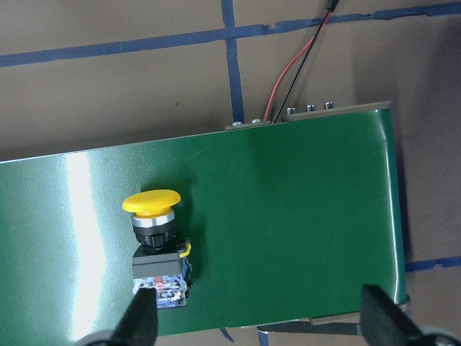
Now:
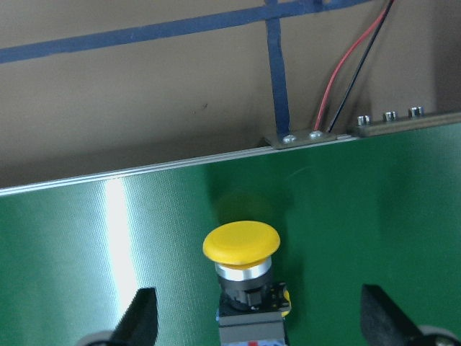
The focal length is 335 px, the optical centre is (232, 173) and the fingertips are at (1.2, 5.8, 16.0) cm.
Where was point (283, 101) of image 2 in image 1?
[239, 102]
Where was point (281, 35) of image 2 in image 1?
[237, 51]
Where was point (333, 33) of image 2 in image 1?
[277, 51]
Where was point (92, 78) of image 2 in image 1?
[86, 79]
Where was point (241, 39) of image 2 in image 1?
[206, 53]
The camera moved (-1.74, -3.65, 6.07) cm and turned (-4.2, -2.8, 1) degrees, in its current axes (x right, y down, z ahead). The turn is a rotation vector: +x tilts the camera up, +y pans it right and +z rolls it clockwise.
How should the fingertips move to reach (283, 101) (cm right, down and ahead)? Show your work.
Match in image 1: (239, 102)
Lens distortion: small
Corrected for the turn = (239, 102) rotated by (4.2, 2.8, -1) degrees = (254, 75)
Disparity in x = 254 - 283 = -29 px
Pixels from centre = 254 - 232 = 22 px
Depth = (focal length × move right - pixels from centre × move ahead) / disparity = (335 × (-1.74) - 22 × 6.07) / (-29) = (-582.9 - 133.54) / (-29) = -716.44 / (-29) = 24.7 cm
Right of the camera = (x - centre x) × depth / focal length = (283 - 232) × 24.7 / 335 = 3.8 cm
Down from the camera = (y - centre y) × depth / focal length = (101 - 173) × 24.7 / 335 = -5.3 cm
Offset = (right, down, depth) - fingertips = (3.8, -5.3, 24.7) - (1.2, 5.8, 16.0) = (2.6, -11.1, 8.7) cm
Is that point where the fingertips would close? no
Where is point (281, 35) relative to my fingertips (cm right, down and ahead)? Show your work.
Match in image 1: (237, 51)
Lens distortion: small
Corrected for the turn = (237, 51) rotated by (4.2, 2.8, -1) degrees = (251, 22)
Disparity in x = 251 - 281 = -30 px
Pixels from centre = 251 - 232 = 19 px
Depth = (focal length × move right - pixels from centre × move ahead) / disparity = (335 × (-1.74) - 19 × 6.07) / (-30) = (-582.9 - 115.33) / (-30) = -698.23 / (-30) = 23.3 cm
Right of the camera = (x - centre x) × depth / focal length = (281 - 232) × 23.3 / 335 = 3.4 cm
Down from the camera = (y - centre y) × depth / focal length = (35 - 173) × 23.3 / 335 = -9.6 cm
Offset = (right, down, depth) - fingertips = (3.4, -9.6, 23.3) - (1.2, 5.8, 16.0) = (2.2, -15.4, 7.3) cm
Is that point where the fingertips would close? no
